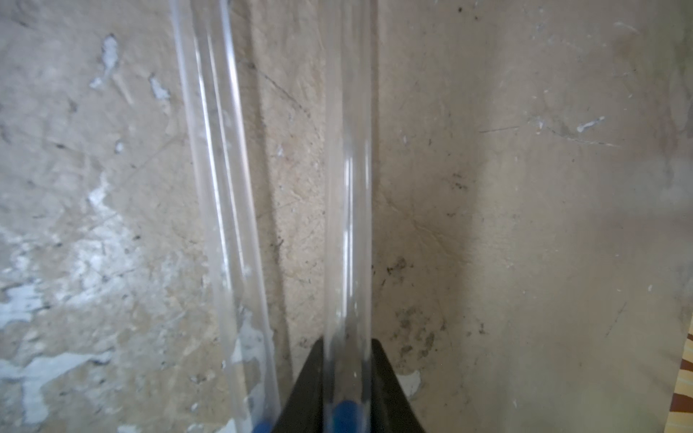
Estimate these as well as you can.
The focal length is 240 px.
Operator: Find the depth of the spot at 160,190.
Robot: Looks like 2.9 in.
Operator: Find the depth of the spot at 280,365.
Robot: Looks like 3.6 in.
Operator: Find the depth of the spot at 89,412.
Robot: Looks like 2.9 in.
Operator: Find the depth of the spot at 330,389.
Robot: Looks like 3.4 in.
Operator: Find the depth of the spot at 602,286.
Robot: Looks like 6.5 in.
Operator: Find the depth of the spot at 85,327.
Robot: Looks like 2.8 in.
